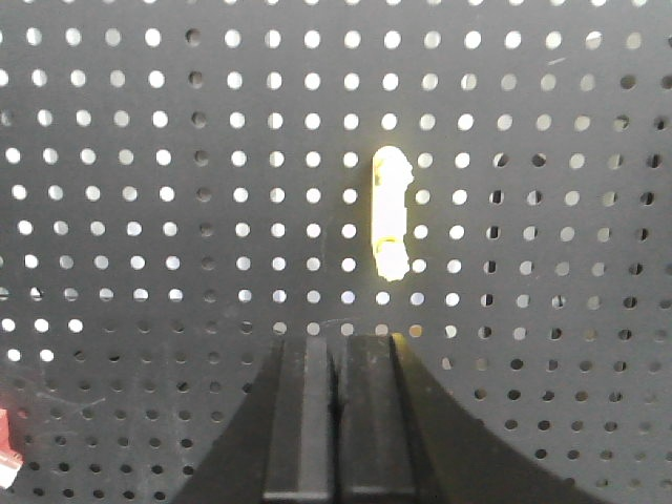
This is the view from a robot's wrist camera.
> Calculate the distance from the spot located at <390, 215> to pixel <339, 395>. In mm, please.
126 millimeters
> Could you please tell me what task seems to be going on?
Approaching a dark perforated panel
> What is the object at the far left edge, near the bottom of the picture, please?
It is a partly visible red and white object, though exactly what it is isn't clear.
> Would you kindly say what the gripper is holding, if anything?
Nothing that can be seen
